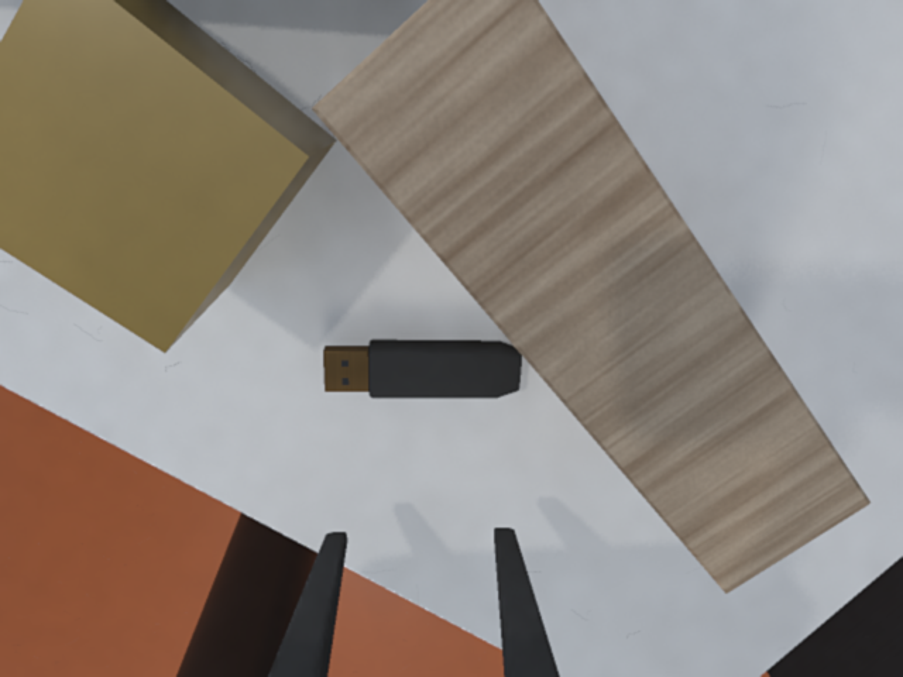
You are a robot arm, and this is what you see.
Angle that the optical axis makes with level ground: 68 degrees
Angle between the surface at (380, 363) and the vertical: 89 degrees
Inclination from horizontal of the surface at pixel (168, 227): 0 degrees
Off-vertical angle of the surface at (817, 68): 90 degrees
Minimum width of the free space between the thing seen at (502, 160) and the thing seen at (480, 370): 0.5 cm
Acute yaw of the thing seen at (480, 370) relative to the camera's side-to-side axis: 2 degrees
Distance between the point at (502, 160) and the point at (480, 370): 7.8 cm
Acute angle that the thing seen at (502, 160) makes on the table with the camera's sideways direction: 51 degrees
